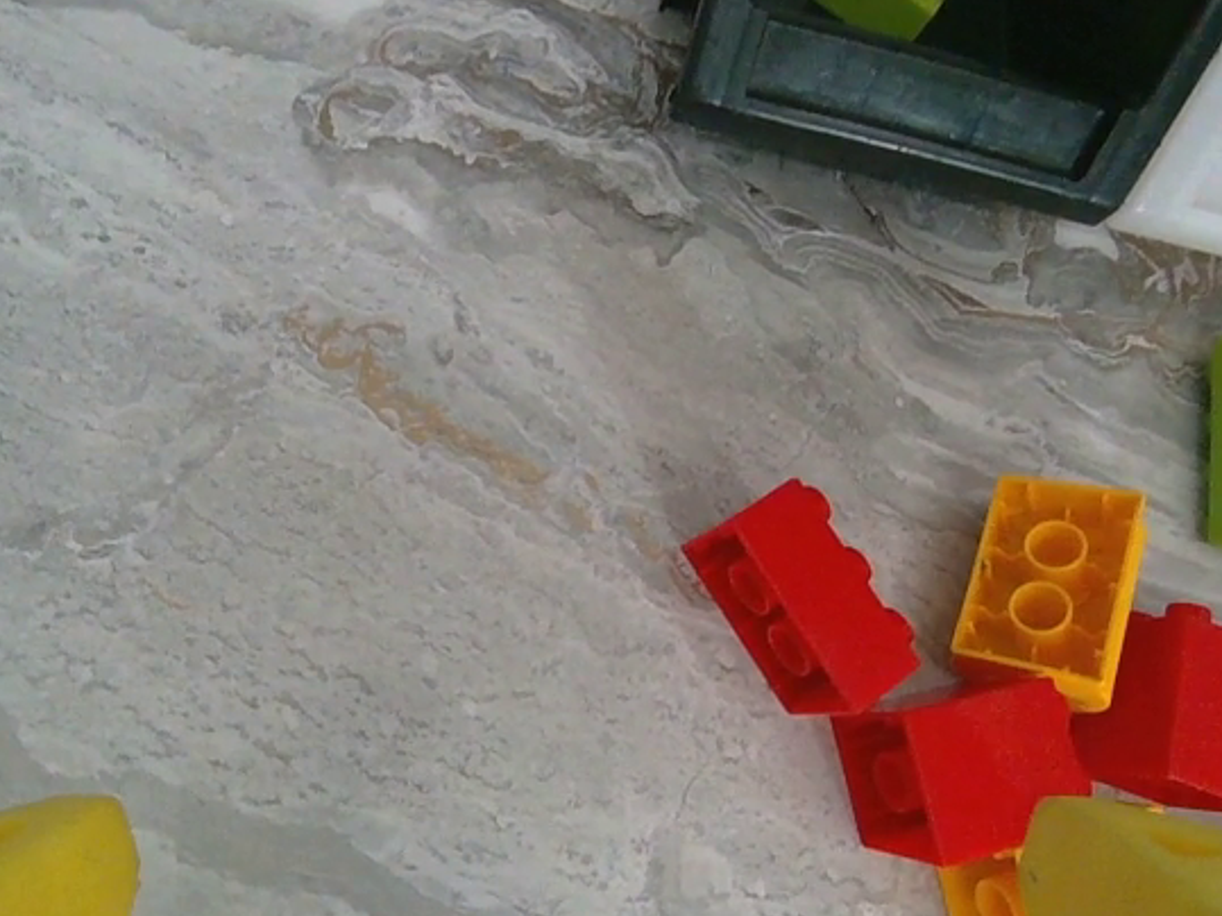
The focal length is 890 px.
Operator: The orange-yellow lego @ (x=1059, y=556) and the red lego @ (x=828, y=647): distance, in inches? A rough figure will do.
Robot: Approximately 3 in.
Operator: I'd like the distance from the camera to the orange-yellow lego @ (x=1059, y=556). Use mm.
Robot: It's roughly 210 mm from the lens.
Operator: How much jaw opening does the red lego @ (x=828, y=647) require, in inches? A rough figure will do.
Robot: About 2 in.
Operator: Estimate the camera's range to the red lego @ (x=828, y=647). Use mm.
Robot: It's 184 mm away.
